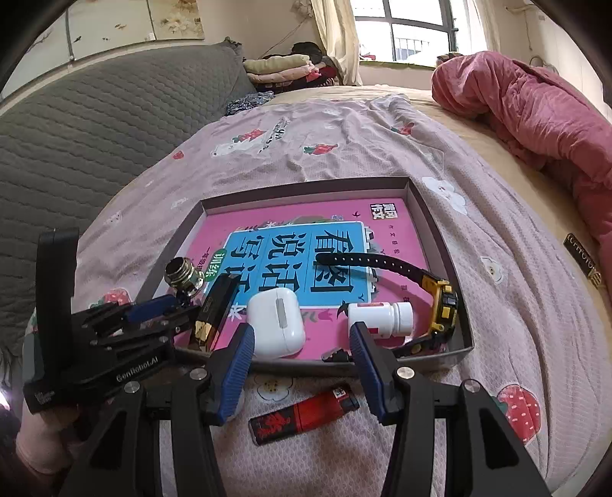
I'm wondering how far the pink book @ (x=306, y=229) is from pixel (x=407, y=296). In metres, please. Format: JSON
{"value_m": 0.138}
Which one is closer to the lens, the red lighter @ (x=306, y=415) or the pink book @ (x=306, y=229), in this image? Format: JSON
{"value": "red lighter"}
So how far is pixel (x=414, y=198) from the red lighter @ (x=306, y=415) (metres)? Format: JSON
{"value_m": 0.253}
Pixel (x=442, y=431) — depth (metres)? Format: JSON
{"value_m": 0.116}
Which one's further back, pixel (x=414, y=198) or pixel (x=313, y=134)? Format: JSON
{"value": "pixel (x=313, y=134)"}
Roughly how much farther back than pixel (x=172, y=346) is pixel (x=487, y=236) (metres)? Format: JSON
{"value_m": 0.088}
